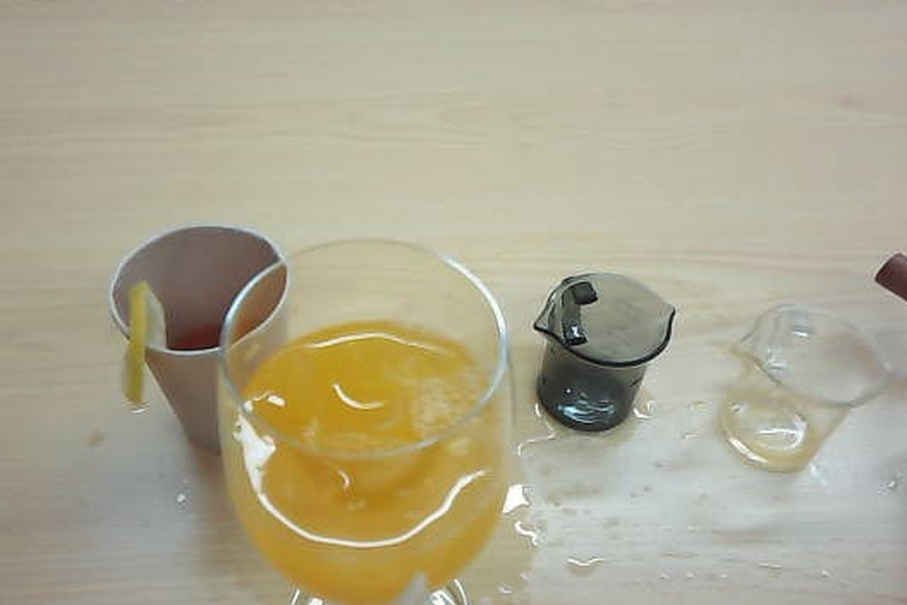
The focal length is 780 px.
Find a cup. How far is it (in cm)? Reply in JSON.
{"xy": [813, 366], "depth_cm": 43.0}
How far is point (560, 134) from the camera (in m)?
0.554
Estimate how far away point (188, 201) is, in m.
0.498
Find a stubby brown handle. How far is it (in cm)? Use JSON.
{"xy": [900, 274], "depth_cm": 41.6}
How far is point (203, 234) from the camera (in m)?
0.351
